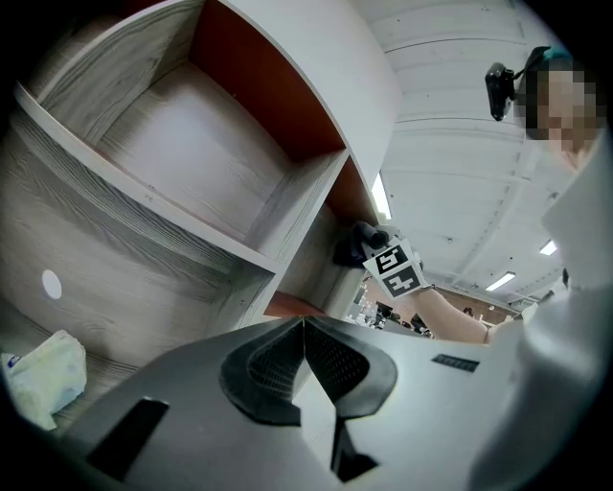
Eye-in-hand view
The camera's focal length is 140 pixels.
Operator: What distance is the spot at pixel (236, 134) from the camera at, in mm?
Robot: 202 mm
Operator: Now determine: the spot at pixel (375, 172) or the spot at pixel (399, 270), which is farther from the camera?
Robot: the spot at pixel (375, 172)
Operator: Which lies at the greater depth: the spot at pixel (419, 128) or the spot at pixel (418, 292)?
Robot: the spot at pixel (419, 128)
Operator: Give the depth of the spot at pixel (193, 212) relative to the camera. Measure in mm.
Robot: 193 mm
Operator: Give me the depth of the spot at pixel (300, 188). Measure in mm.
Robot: 221 mm
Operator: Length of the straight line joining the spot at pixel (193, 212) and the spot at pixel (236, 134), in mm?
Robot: 151 mm
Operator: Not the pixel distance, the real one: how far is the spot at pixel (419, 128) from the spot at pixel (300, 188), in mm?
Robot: 1978 mm
